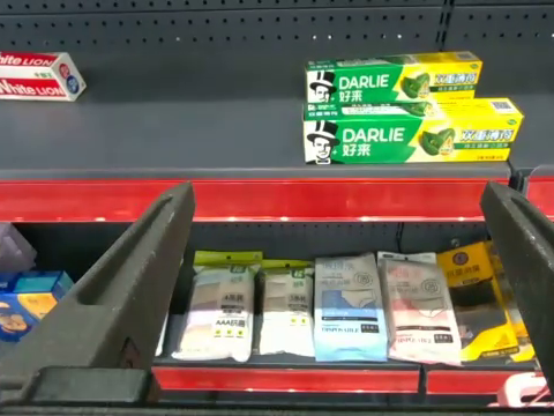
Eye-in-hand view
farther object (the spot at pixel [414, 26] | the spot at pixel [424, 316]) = the spot at pixel [424, 316]
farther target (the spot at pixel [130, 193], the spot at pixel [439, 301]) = the spot at pixel [439, 301]
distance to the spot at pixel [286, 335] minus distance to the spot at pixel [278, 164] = 33 centimetres
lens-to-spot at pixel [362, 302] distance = 67 centimetres
